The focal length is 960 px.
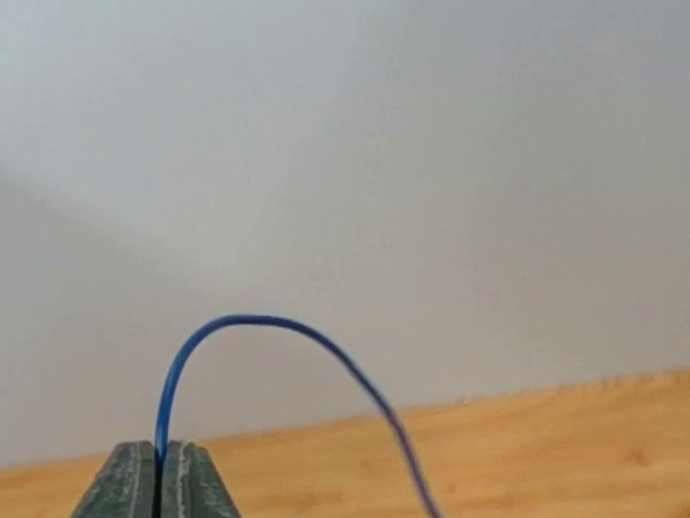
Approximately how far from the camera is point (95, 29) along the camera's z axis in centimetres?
68.3

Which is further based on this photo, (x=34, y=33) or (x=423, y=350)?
(x=423, y=350)

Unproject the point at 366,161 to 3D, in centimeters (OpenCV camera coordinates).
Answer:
(1.2, -7.1, 74.2)

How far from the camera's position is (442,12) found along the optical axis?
2.166 ft

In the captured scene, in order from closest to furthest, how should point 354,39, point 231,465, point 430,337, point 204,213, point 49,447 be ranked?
1. point 354,39
2. point 204,213
3. point 430,337
4. point 231,465
5. point 49,447

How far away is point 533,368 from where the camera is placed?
34.50 inches

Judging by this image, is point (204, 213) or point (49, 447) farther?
point (49, 447)

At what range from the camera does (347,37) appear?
2.223 feet

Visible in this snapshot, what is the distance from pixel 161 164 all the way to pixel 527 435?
39.0 cm

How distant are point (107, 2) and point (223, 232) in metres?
0.215

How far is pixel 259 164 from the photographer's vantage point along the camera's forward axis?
0.752 metres

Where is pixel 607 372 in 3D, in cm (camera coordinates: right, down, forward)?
(21.8, 9.9, 87.0)

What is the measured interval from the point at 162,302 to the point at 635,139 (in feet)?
1.332

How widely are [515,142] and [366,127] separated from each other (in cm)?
10.4

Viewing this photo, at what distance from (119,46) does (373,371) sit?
38.0 cm

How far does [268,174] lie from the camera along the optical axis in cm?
75.8

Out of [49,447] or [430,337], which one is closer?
[430,337]

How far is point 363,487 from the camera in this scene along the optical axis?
87.7cm

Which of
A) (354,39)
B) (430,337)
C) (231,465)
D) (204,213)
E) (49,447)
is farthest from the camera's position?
(49,447)

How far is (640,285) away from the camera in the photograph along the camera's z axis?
2.634ft

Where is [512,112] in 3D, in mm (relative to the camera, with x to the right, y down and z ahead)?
(110, -99, 707)

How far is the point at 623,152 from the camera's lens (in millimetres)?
723

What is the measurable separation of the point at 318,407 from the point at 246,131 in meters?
0.321
